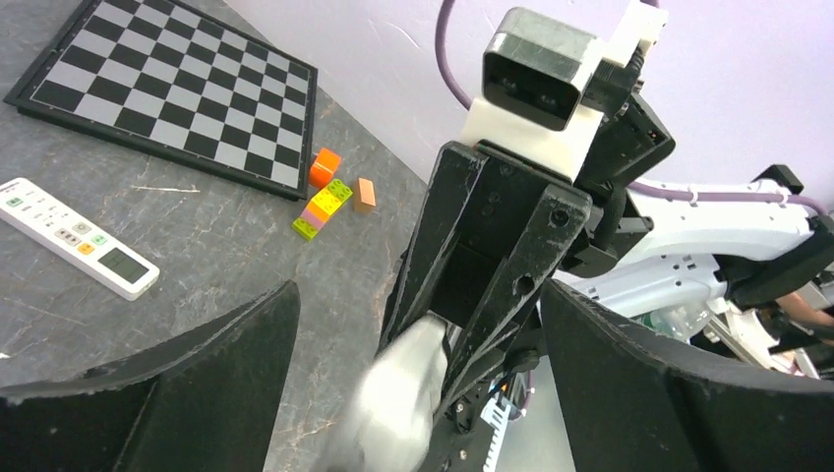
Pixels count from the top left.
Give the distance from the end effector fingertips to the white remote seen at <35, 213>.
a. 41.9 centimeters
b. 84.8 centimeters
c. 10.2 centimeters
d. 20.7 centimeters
a

